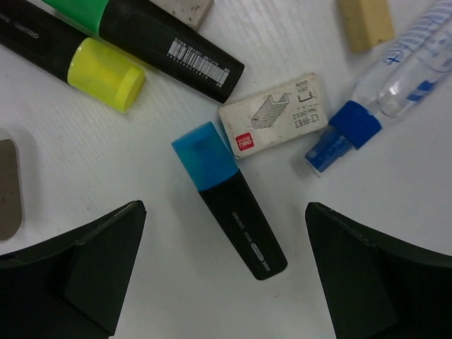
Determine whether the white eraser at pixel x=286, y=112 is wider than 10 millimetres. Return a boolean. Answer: True
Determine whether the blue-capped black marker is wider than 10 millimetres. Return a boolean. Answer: True
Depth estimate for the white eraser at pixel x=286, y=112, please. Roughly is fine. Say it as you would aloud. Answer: One hundred forty-six millimetres
